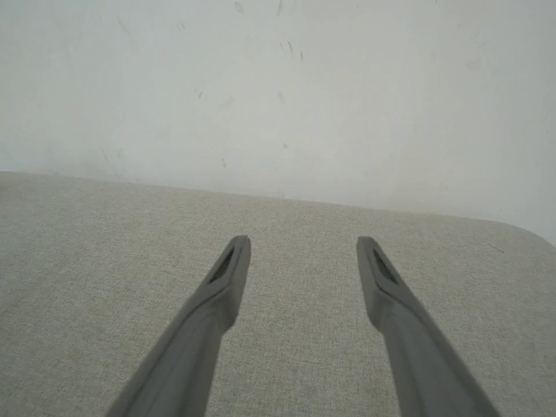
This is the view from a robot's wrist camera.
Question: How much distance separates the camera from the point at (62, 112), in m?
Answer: 0.611 meters

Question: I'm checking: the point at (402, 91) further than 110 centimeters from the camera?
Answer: no

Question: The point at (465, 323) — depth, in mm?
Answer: 256 millimeters

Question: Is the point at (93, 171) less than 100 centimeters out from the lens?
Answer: yes

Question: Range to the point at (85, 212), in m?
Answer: 0.406 meters

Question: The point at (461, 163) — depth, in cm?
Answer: 49.2 centimeters

